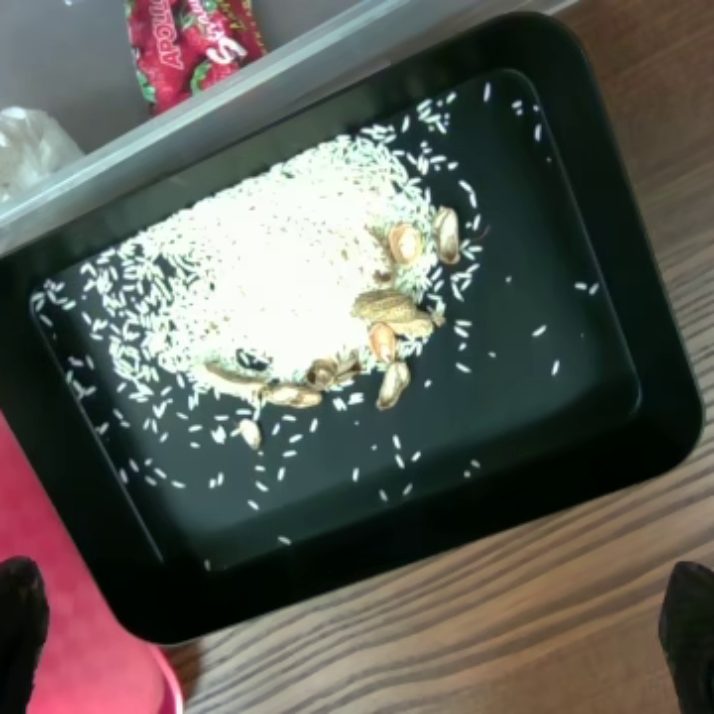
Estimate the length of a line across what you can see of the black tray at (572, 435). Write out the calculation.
True size ≈ 27.2 cm
Edge pixels: (45, 483), (637, 220)
Size in pixels = sqrt((637 - 45)^2 + (483 - 220)^2) = 648 px
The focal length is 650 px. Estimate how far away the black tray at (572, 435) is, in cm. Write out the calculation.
Distance from the camera = focal length * true size / size in pixels = 650 * 27.2 / 648 = 27.3 cm
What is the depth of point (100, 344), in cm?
30.2
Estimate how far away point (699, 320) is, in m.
0.283
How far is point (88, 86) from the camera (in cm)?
27.5
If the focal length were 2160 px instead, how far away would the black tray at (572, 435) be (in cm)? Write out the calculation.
Distance from the camera = focal length * true size / size in pixels = 2160 * 27.2 / 648 = 90.7 cm
